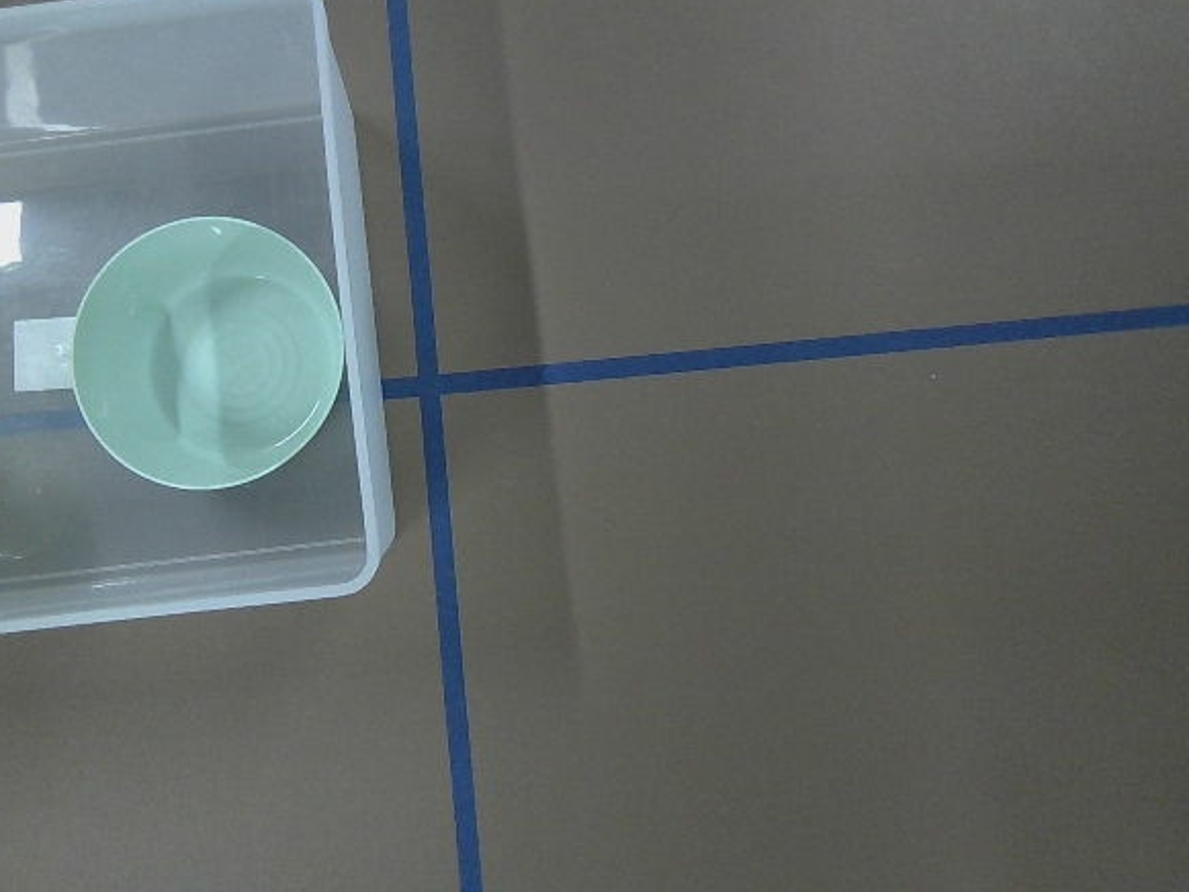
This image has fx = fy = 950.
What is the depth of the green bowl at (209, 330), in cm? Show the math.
Real span ≈ 12.1 cm
Edges: (207, 217), (207, 487)
Apparent span = 487 − 217 = 270 px
Distance = focal length × real span ÷ apparent span = 950 × 12.1 ÷ 270 = 42.6 cm
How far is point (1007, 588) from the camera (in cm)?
44.8
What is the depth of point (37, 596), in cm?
43.4
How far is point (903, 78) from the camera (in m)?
0.470
